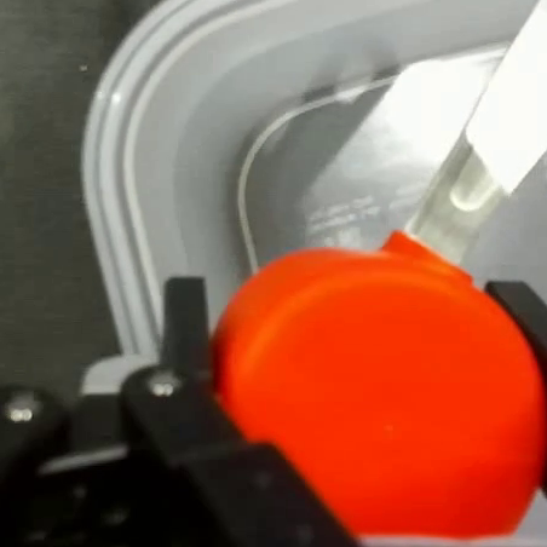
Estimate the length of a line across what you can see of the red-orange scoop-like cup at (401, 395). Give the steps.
Physical size ≈ 5.3 cm
Edges: (261, 268), (526, 508)
Size in pixels = sqrt((526 - 261)^2 + (508 - 268)^2) = 358 px
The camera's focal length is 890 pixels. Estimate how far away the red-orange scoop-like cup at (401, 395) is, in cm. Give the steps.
Distance from the camera = focal length * physical size / size in pixels = 890 * 5.3 / 358 = 13.2 cm
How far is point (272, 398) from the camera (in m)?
0.13
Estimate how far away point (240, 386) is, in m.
0.13
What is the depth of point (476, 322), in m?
0.14
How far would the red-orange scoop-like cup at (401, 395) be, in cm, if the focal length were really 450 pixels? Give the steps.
Distance from the camera = focal length * physical size / size in pixels = 450 * 5.3 / 358 = 6.7 cm
